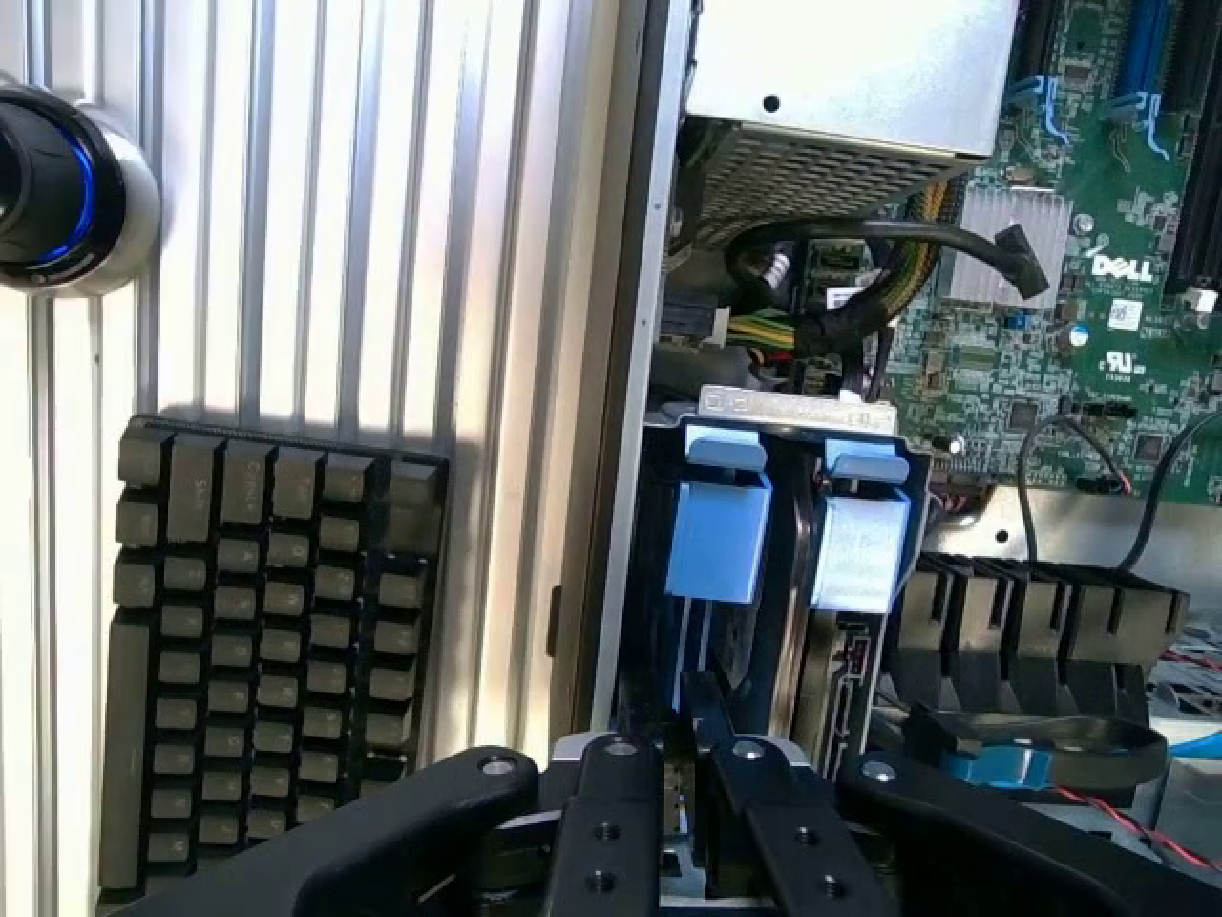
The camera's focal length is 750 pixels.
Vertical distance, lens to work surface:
12 in
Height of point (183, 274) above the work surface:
0 in
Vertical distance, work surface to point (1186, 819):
4 in
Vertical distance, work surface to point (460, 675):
0 in
